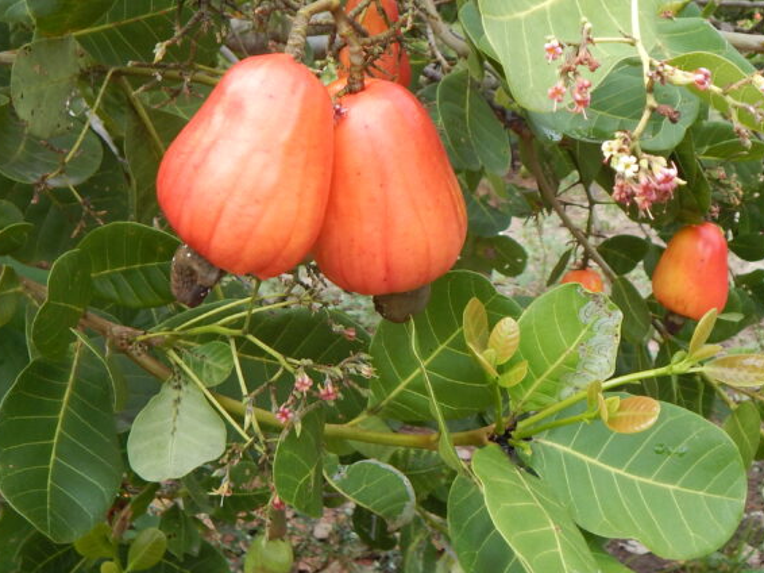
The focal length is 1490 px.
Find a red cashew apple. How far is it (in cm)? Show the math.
Position in the image: (251, 166)
Endpoints: (224, 269), (285, 56)
Apparent size = sqrt((285 - 224)^2 + (269 - 56)^2) = 222 px
True size: about 7.4 cm
Distance = focal length * true size / apparent size = 1490 * 7.4 / 222 = 49.7 cm
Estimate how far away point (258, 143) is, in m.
0.488
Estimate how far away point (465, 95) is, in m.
0.658
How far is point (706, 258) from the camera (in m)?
0.825
